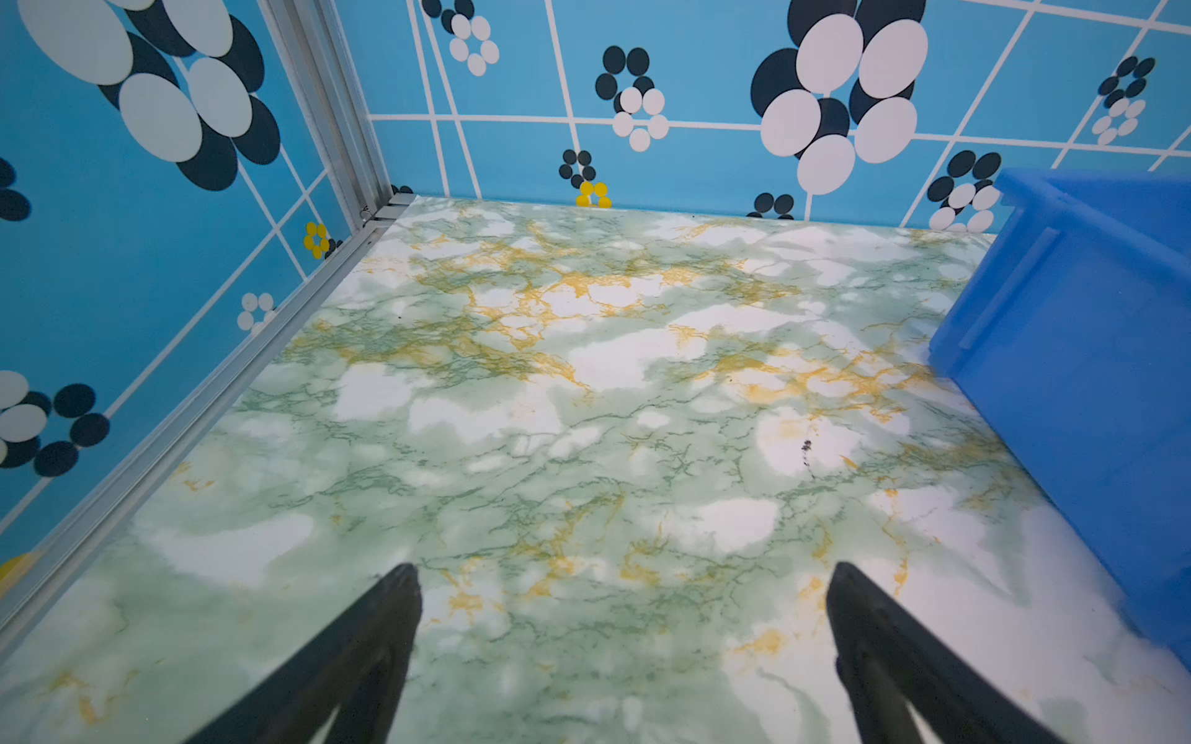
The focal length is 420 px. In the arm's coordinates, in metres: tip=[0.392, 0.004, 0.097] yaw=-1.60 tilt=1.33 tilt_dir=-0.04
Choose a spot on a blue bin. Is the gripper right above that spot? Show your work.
Blue bin: pixel (1061, 342)
Where the gripper would land: (599, 695)
Gap right in the picture ≈ 0.223 m
Gap up in the picture ≈ 0.118 m
Picture right, in the arm's axes = (cos(yaw), sin(yaw)) = (cos(-1.60), sin(-1.60)) = (-0.029, -1.000)
Picture up, in the arm's axes = (-sin(yaw), cos(yaw)) = (1.000, -0.029)
Move = gap right * picture right + gap up * picture up = 0.223 * (-0.029, -1.000) + 0.118 * (1.000, -0.029) = (0.112, -0.226) m
New position = tip + move = (0.392, 0.004) + (0.112, -0.226) = (0.504, -0.222) m
Length of the move = sqrt(0.112^2 + (-0.226)^2) = 0.252 m
Lined up (within 0.02 m)? 0.252 >= 0.02, so no
